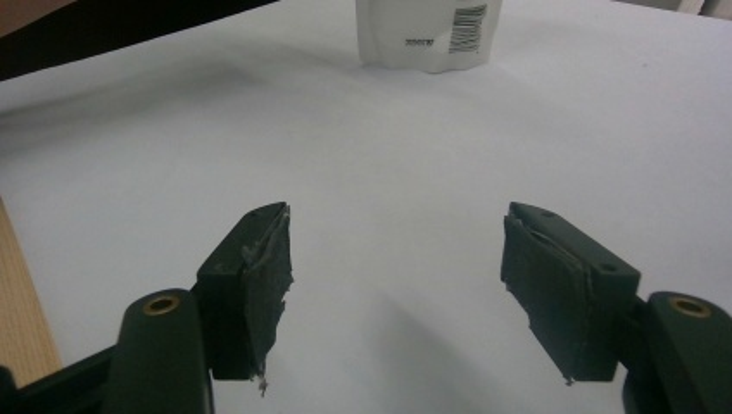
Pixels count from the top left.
Relative to the camera, is the spot at (90,206) nearer than the spot at (470,66)?
A. Yes B. No
-> A.
Report the depth value at the spot at (358,264).
A. 16 centimeters B. 7 centimeters
-> A.
Give me the depth of the spot at (662,71).
A. 26 centimeters B. 95 centimeters C. 50 centimeters D. 14 centimeters
-> A.
Quick one: depth of the spot at (453,313)?
A. 23 centimeters B. 14 centimeters C. 9 centimeters
-> B.
I need to know: is the spot at (485,356) over 27 centimeters from the camera?
A. Yes B. No
-> B.
